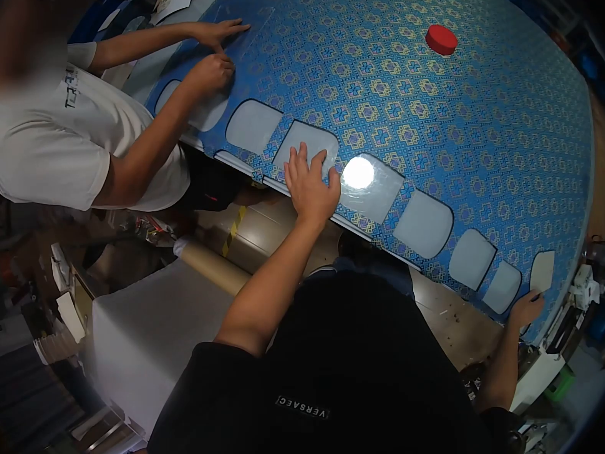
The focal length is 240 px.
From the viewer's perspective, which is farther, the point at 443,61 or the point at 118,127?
the point at 443,61

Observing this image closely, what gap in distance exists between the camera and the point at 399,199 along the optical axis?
47.4 centimetres

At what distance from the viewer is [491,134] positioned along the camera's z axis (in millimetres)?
412

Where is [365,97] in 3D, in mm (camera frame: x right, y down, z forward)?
(147, -290, 464)

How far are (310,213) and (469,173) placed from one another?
0.388 metres

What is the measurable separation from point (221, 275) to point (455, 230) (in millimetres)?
1293

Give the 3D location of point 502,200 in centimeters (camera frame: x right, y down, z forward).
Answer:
(49.6, -6.1, 42.1)

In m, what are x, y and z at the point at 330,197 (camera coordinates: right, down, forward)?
(0.055, -0.056, 0.458)

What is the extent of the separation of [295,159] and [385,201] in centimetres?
21.2

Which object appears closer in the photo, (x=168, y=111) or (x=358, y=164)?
(x=168, y=111)

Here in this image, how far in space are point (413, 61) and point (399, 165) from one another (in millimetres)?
281

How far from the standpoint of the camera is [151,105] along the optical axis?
0.563 m

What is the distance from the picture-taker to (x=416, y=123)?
450mm

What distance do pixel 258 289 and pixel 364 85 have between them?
49.0 centimetres

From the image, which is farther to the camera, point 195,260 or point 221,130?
point 195,260

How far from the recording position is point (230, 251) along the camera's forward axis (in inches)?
61.43

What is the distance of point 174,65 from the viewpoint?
541 millimetres

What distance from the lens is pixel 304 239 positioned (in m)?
0.454

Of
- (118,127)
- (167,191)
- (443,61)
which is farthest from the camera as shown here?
(167,191)

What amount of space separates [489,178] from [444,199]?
0.483 feet

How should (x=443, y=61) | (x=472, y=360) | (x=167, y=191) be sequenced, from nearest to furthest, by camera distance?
(x=443, y=61), (x=167, y=191), (x=472, y=360)

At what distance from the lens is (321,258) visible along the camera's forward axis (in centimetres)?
145.8

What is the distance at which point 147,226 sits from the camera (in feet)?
4.436
